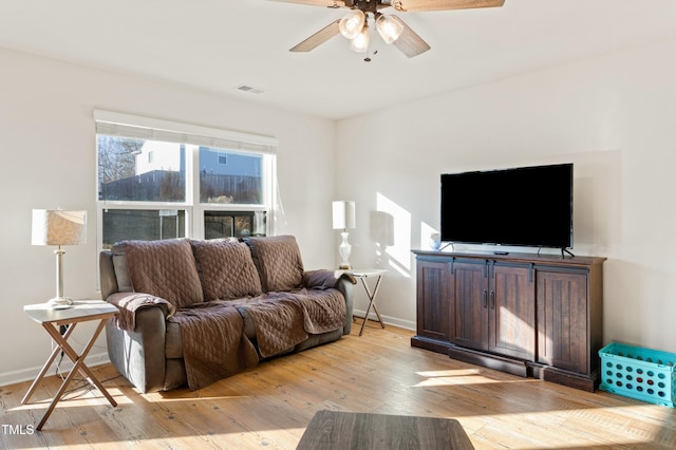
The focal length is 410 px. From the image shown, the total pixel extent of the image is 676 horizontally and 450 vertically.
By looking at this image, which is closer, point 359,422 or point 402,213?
point 359,422

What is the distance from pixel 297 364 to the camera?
350cm

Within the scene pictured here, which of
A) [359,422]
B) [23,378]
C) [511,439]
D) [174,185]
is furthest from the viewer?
[174,185]

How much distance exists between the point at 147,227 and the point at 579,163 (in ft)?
12.7

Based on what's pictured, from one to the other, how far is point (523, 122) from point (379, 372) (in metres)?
2.52

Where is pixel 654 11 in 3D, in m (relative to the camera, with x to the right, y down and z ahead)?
(1.97, -1.33, 2.58)

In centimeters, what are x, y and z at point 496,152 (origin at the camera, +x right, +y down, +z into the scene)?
(150, -68, 390)

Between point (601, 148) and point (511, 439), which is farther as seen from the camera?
point (601, 148)

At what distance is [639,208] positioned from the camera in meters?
3.10

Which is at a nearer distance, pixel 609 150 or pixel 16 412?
pixel 16 412

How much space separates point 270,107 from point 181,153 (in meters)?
1.20

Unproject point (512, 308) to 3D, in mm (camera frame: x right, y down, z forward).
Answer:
(1407, 676, 3332)

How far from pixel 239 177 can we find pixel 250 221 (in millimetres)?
508

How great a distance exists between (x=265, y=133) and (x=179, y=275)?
1997 millimetres

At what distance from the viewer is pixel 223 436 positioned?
236 centimetres

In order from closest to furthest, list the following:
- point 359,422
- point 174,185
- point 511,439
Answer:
point 359,422
point 511,439
point 174,185

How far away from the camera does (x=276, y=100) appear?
4539 millimetres

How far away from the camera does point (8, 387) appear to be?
10.1ft

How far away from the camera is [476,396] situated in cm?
287

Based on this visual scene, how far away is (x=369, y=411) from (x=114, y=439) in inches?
58.5

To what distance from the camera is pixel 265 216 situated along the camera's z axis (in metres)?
4.88

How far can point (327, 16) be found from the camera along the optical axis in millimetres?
2668

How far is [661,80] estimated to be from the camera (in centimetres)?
302
